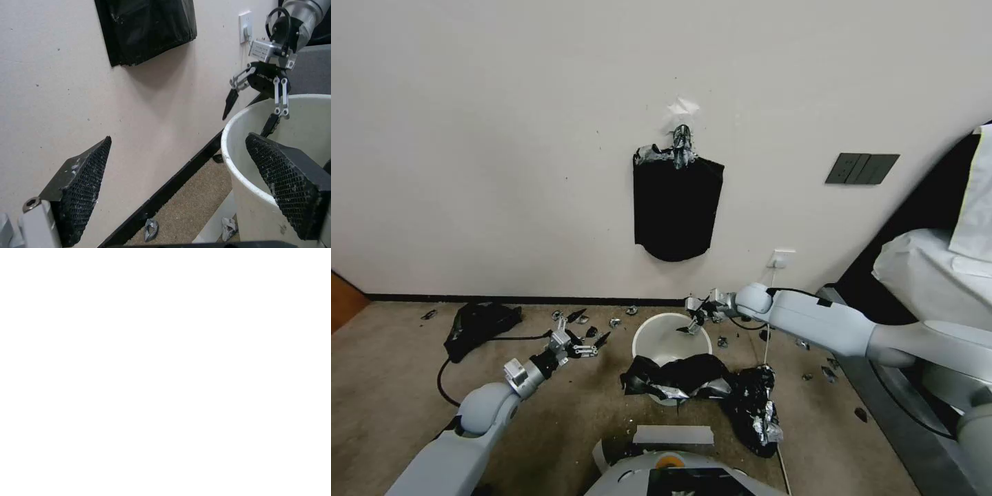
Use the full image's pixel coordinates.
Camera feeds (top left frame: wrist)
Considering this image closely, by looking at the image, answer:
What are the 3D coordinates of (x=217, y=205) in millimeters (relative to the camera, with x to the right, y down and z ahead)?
(178, 202, 567)

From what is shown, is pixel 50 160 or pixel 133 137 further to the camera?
pixel 133 137

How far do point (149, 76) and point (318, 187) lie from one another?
18.82 inches

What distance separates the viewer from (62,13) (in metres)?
0.359

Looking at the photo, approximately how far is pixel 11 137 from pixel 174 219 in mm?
473

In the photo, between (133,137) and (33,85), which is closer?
(33,85)

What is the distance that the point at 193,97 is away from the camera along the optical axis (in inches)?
25.10

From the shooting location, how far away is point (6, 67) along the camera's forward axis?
0.323m

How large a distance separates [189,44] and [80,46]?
35.1 cm

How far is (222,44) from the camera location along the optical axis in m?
0.685

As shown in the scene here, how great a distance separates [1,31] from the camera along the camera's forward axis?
31.0 cm

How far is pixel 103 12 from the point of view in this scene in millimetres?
403

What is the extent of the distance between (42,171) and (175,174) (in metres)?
0.427

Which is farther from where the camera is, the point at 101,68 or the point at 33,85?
the point at 101,68

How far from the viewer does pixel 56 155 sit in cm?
40.1

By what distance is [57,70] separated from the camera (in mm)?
374

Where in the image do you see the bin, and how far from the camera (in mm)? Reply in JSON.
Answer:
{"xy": [227, 148], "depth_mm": 282}

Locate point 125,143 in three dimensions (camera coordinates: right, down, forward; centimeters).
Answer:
(-12.1, 4.0, 50.5)
